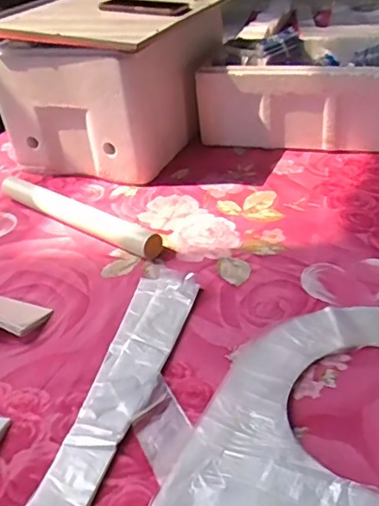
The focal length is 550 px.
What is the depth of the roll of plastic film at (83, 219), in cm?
88.4
